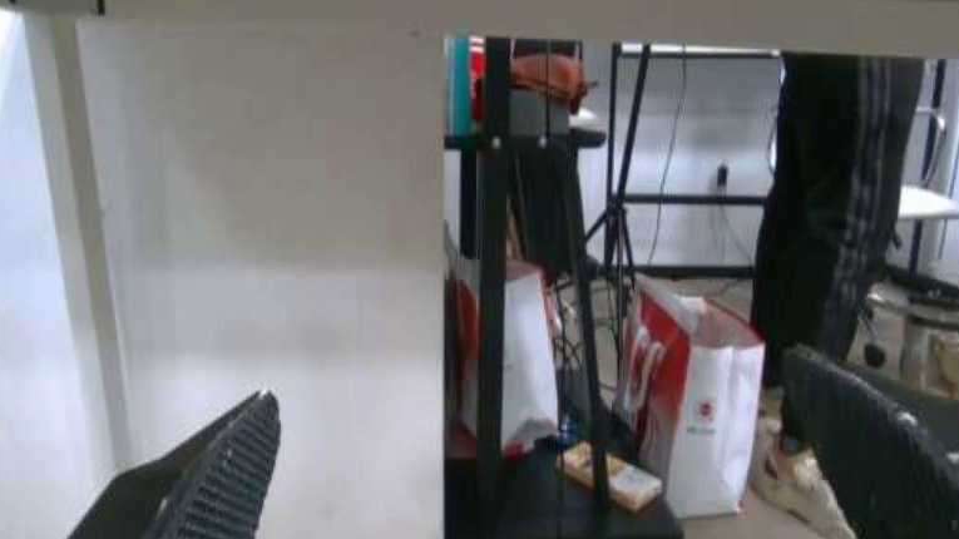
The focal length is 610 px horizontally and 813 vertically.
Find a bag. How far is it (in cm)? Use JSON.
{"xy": [687, 396], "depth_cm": 115.5}
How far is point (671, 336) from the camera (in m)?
1.221
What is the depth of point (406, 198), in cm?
81.4
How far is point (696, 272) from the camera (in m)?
3.045
